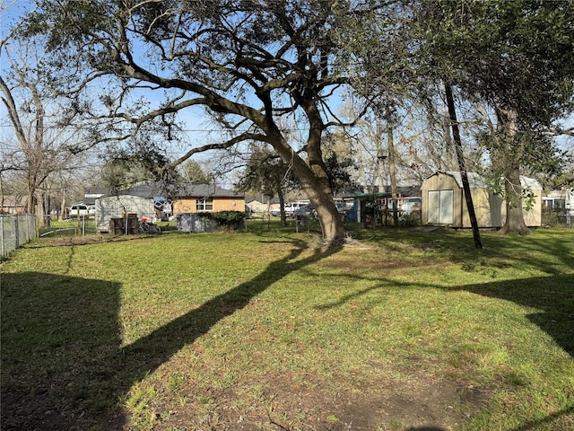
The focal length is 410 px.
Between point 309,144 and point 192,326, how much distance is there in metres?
9.85

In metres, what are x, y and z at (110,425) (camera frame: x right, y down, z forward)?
(-1.21, 1.44, 2.81)

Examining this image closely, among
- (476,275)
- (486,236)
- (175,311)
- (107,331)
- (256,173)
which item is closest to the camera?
(107,331)

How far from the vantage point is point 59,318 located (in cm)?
545

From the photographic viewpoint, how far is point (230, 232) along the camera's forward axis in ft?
72.2

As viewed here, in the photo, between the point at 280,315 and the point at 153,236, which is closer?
the point at 280,315

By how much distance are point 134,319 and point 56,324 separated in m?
0.93

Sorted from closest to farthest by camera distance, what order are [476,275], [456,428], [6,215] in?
1. [456,428]
2. [476,275]
3. [6,215]

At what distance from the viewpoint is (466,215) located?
71.9ft

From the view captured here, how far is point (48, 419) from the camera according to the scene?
2900 mm

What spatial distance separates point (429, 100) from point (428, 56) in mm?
1304

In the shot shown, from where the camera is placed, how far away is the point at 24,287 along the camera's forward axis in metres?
7.39

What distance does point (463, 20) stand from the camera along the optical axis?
5.22 metres

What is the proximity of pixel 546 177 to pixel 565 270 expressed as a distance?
561 cm

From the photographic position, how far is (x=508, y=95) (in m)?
6.25

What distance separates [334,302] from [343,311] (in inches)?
21.5

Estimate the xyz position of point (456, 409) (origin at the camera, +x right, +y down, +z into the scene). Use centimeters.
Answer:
(125, 143, 302)

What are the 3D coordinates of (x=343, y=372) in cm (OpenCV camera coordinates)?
(50, 140, 365)

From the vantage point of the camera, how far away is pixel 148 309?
5867 mm

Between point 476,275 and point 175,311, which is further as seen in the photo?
point 476,275

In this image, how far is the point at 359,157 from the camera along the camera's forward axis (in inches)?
1044

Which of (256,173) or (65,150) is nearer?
(65,150)

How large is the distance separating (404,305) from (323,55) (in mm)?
5307
